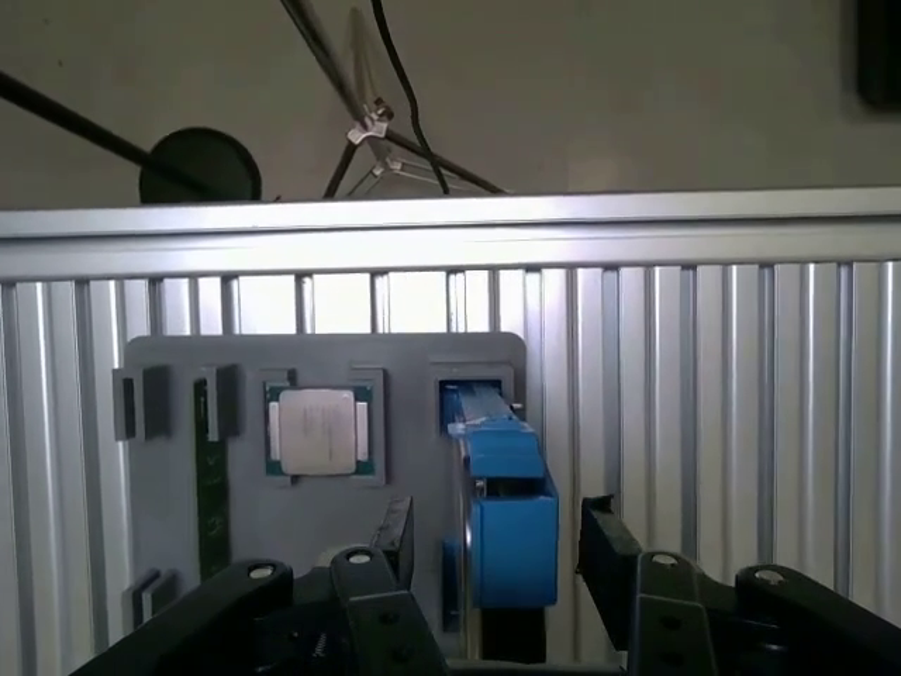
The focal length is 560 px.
Prompt: Looking at the square silver processor chip, how wide is it in mm? Number only.
Response: 38

